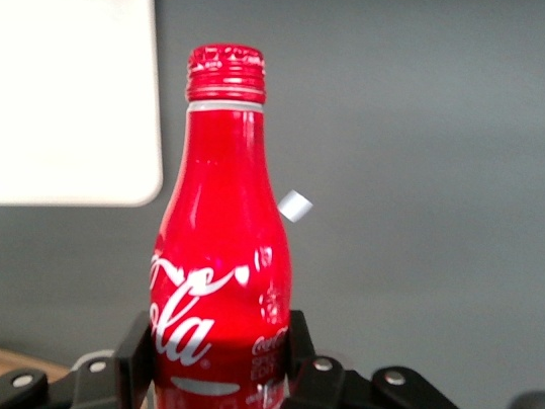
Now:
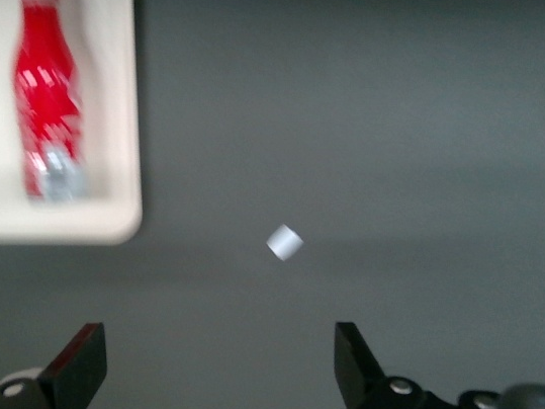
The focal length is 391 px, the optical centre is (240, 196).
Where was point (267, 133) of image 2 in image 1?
[279, 103]
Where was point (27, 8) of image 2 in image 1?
moved
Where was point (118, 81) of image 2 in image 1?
[139, 55]
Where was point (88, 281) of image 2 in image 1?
[114, 242]
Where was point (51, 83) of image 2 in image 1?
moved
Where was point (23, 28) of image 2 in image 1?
moved
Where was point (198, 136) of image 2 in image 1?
hidden
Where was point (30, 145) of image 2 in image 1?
moved
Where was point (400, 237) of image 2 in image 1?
[402, 201]
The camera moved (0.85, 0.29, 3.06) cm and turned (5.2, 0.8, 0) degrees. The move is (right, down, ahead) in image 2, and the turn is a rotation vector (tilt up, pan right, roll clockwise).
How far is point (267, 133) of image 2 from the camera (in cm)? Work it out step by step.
In image 1: (279, 103)
Lens distortion: small
Without the rotation = (279, 103) rotated by (-5.2, -0.8, 0) degrees = (273, 140)
Disparity in y = 140 − 133 = 7 px, too small to triangulate
Depth by eye ≈ 38.4 cm
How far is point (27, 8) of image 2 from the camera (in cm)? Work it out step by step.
In image 1: it moved, so can't triangulate
Depth by eye ≈ 28.9 cm
